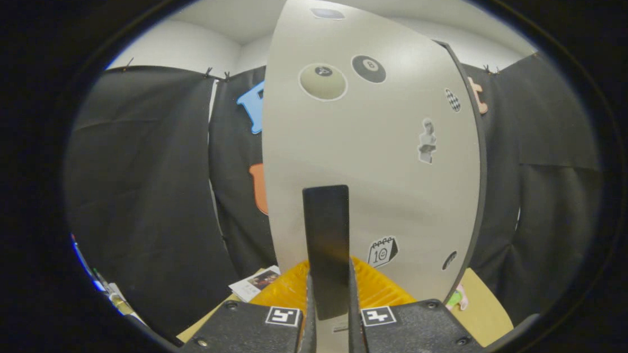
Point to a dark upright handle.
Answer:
(326, 247)

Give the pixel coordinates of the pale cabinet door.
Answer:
(369, 151)

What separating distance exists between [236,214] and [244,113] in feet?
1.978

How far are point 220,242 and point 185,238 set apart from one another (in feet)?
0.703

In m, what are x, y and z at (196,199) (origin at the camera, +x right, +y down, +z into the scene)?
(-0.603, 0.121, 0.779)

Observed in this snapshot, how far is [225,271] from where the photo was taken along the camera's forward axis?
0.800 m

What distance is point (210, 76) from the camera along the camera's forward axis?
0.833m

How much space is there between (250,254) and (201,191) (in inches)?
17.99

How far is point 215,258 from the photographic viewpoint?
30.85 inches

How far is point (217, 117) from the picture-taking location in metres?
0.893

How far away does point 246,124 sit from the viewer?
0.864 metres

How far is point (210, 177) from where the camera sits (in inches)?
34.46

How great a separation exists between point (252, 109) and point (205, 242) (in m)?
0.834

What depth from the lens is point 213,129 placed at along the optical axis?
889 millimetres

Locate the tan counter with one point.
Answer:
(484, 313)

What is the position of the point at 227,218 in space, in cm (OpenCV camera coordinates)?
(-46.1, 24.4, 85.3)

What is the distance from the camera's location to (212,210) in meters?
0.844

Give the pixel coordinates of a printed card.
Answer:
(257,283)
